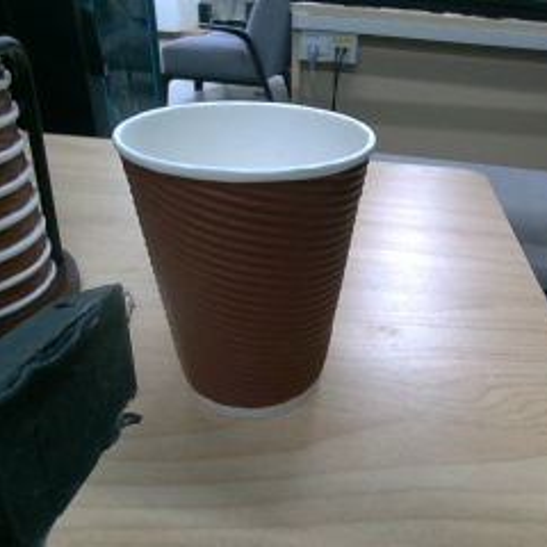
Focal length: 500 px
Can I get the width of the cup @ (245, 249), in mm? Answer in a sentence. From the image, the width of the cup @ (245, 249) is estimated at 70 millimetres.
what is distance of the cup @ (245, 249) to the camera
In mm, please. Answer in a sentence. The cup @ (245, 249) sits 153 millimetres from the camera.
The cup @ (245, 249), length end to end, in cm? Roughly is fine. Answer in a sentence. The estimate for the length of the cup @ (245, 249) is 12 centimetres.
